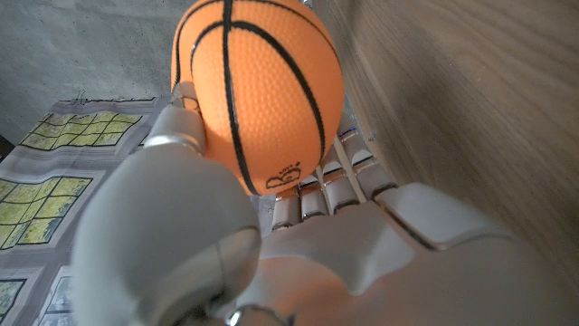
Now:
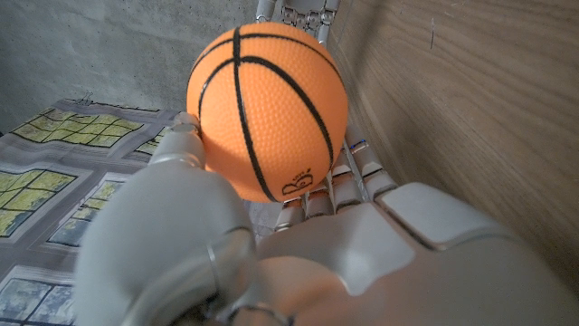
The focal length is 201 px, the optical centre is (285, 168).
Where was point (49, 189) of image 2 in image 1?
[70, 194]
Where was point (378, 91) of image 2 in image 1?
[378, 49]
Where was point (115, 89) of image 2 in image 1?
[105, 82]
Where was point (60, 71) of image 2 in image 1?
[47, 72]
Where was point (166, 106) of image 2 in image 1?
[160, 92]
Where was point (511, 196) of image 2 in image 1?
[517, 162]
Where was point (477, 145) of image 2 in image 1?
[483, 109]
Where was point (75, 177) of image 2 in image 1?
[91, 180]
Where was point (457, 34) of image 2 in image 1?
out of view
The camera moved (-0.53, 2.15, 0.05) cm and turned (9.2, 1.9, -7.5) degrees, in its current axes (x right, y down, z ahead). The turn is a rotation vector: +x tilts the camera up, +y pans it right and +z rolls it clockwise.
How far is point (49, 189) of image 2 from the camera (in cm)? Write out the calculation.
Match in image 1: (70, 194)
Lens distortion: small
Without the rotation = (70, 194) rotated by (-9.2, -1.9, 7.5) degrees = (46, 198)
Parallax in y = 198 − 189 = 9 px, too small to triangulate
Depth ≈ 47.6 cm
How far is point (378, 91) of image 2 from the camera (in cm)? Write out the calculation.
Match in image 1: (378, 49)
Lens distortion: small, but non-square pixels can throw off triangulation
Depth ≈ 32.7 cm
